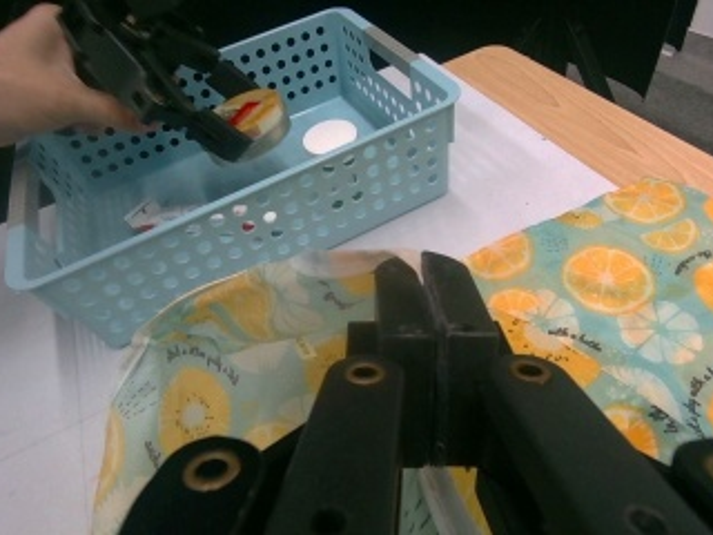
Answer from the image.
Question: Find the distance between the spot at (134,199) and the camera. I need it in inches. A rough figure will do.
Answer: ~17 in.

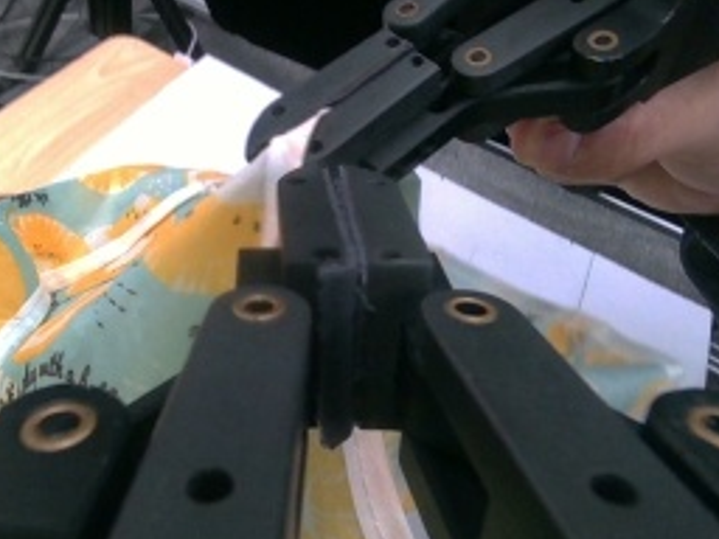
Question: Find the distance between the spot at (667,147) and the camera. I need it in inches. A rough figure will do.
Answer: ~7 in.

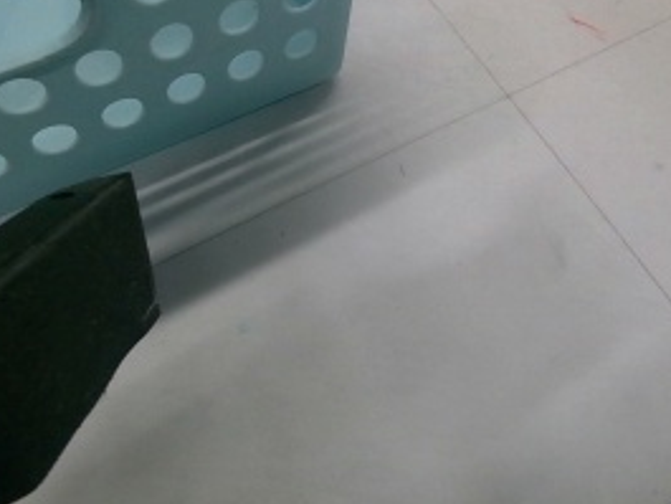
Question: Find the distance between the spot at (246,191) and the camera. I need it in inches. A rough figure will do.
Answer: ~6 in.

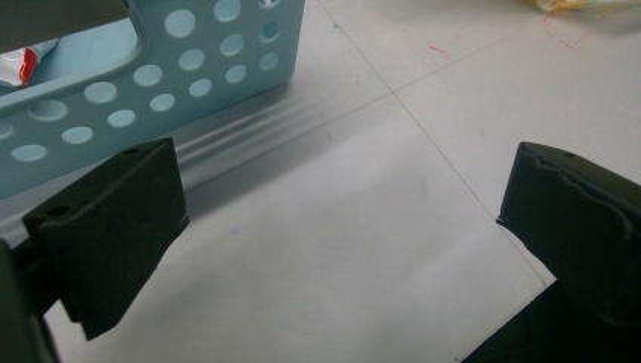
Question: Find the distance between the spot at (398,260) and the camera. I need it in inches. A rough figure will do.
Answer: ~5 in.

